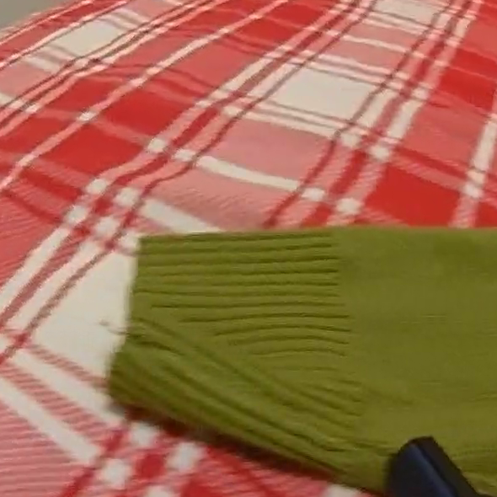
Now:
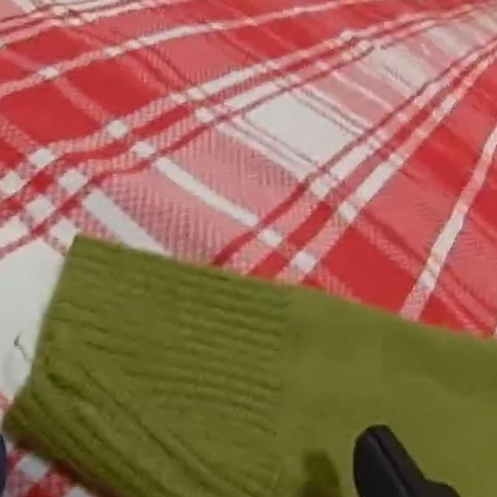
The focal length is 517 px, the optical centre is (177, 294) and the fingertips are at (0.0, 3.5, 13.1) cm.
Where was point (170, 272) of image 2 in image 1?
[226, 244]
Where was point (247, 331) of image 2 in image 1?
[306, 275]
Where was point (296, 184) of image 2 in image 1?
[327, 142]
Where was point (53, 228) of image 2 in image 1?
[121, 239]
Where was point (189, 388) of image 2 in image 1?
[264, 333]
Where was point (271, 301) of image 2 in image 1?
[322, 244]
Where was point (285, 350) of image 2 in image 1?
[345, 283]
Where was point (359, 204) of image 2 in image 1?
[391, 143]
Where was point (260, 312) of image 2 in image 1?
[314, 256]
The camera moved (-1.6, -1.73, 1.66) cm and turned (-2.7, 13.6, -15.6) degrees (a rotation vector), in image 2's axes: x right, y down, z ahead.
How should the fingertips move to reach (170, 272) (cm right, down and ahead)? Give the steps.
Same point in image 1: (226, 244)
Lens distortion: small
Corrected for the turn = (226, 244) rotated by (2.7, -13.6, 15.6) degrees = (119, 218)
Shift in y = 218 - 272 = -54 px
Pixels from centre = 218 - 294 = -76 px
Depth = (focal length · move down - pixels from centre · move ahead) / shift = (517 · (-1.73) - (-76) · 1.66) / (-54) = (-894.41 - (-126.16)) / (-54) = -768.25 / (-54) = 14.2 cm
Right of the camera = (x - centre x) · depth / focal length = (170 - 177) · 14.2 / 517 = -0.2 cm
Down from the camera = (y - centre y) · depth / focal length = (272 - 294) · 14.2 / 517 = -0.6 cm
From the fingertips = (right, down, depth) - fingertips = (-0.2, -0.6, 14.2) - (0.0, 3.5, 13.1) = (-0.2, -4.1, 1.1) cm
Is that point where the fingertips would close? no
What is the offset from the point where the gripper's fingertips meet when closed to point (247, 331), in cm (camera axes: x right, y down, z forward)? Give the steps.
Same point in image 1: (306, 275)
Lens distortion: small
Corrected for the turn = (306, 275) rotated by (2.7, -13.6, 15.6) degrees = (186, 270)
Shift in x = 186 - 247 = -61 px
Pixels from centre = 186 - 177 = 9 px
Depth = (focal length · move right - pixels from centre · move ahead) / shift = (517 · (-1.6) - 9 · 1.66) / (-61) = (-827.2 - 14.94) / (-61) = -842.14 / (-61) = 13.8 cm
Right of the camera = (x - centre x) · depth / focal length = (247 - 177) · 13.8 / 517 = 1.9 cm
Down from the camera = (y - centre y) · depth / focal length = (331 - 294) · 13.8 / 517 = 1.0 cm
From the fingertips = (right, down, depth) - fingertips = (1.9, 1.0, 13.8) - (0.0, 3.5, 13.1) = (1.9, -2.5, 0.7) cm
Is that point where the fingertips would close? no
